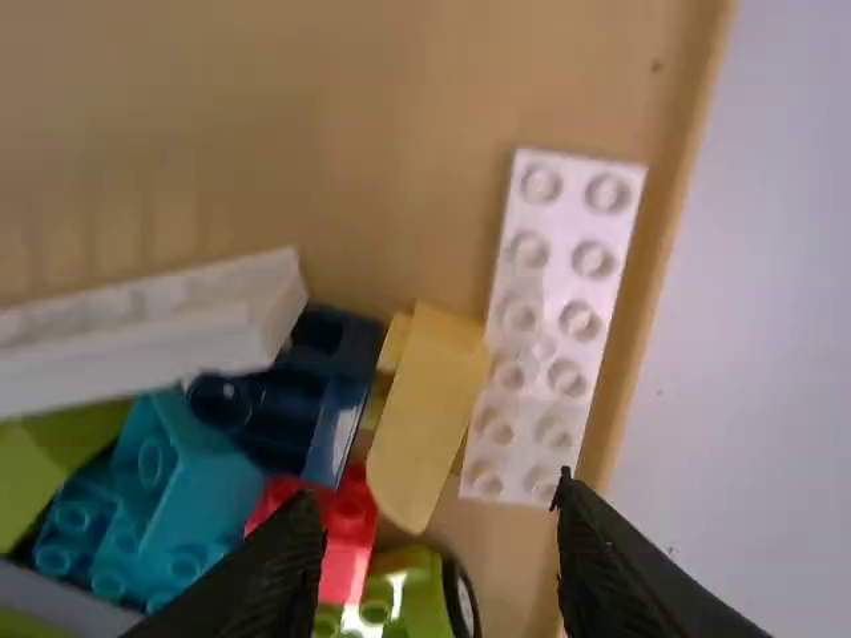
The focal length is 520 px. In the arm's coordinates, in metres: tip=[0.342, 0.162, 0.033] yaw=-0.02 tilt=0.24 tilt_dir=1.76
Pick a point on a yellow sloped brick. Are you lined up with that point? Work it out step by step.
Yellow sloped brick: at (426, 422)
Going straight down, the gripper lands at: (445, 443)
Error right in the picture ≈ -0.004 m
Error up in the picture ≈ 0.006 m
Picture right, in the arm's axes = (cos(yaw), sin(yaw)) = (cos(-0.02), sin(-0.02)) = (1.000, -0.020)
Picture up, in the arm's axes = (-sin(yaw), cos(yaw)) = (0.020, 1.000)
Move = error right × picture right + error up × picture up = -0.004 × (1.000, -0.020) + 0.006 × (0.020, 1.000) = (-0.004, 0.006) m
Target = tip + move = (0.342, 0.162) + (-0.004, 0.006) = (0.338, 0.168) m
Distance to move = √((-0.004)² + 0.006²) = 0.007 m
Lined up (within 0.02 m)? 0.007 < 0.02, so yes
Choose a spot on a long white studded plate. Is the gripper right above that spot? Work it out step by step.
Long white studded plate: at (555, 326)
Going straight down, the gripper lands at: (445, 443)
Error right in the picture ≈ 0.029 m
Error up in the picture ≈ 0.024 m
Picture right, in the arm's axes = (cos(yaw), sin(yaw)) = (cos(-0.02), sin(-0.02)) = (1.000, -0.020)
Picture up, in the arm's axes = (-sin(yaw), cos(yaw)) = (0.020, 1.000)
Move = error right × picture right + error up × picture up = 0.029 × (1.000, -0.020) + 0.024 × (0.020, 1.000) = (0.029, 0.023) m
Target = tip + move = (0.342, 0.162) + (0.029, 0.023) = (0.371, 0.185) m
Distance to move = √(0.029² + 0.023²) = 0.037 m
Lined up (within 0.02 m)? 0.037 ≥ 0.02, so no
